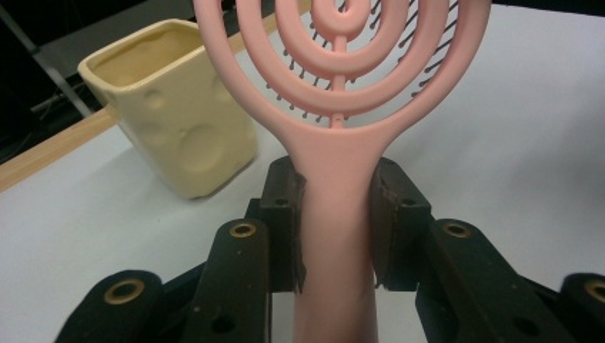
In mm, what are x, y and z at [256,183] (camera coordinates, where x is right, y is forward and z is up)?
(-39, 263, -10)

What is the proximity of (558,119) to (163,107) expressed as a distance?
30.6 cm

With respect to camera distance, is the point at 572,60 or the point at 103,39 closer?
the point at 572,60

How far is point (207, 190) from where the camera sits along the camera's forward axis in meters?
0.252

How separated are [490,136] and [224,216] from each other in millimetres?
227

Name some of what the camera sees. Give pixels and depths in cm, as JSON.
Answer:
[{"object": "cup", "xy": [174, 113], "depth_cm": 19.9}, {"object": "pink handle", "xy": [336, 215], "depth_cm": 7.8}]

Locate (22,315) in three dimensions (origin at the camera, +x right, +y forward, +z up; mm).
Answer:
(-197, 217, -101)

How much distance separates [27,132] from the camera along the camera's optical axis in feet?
4.708

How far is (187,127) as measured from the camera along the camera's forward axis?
0.689 ft

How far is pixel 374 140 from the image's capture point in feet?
0.256

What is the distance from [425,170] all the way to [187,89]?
184 mm

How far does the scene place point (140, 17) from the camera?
1479mm

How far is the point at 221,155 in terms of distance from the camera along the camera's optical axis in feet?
0.798

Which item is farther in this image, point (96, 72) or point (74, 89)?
point (74, 89)

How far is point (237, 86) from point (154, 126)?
14.7 centimetres

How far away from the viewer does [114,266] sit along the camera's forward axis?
0.231 meters

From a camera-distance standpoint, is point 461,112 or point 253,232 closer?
point 253,232

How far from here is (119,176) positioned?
0.977 feet
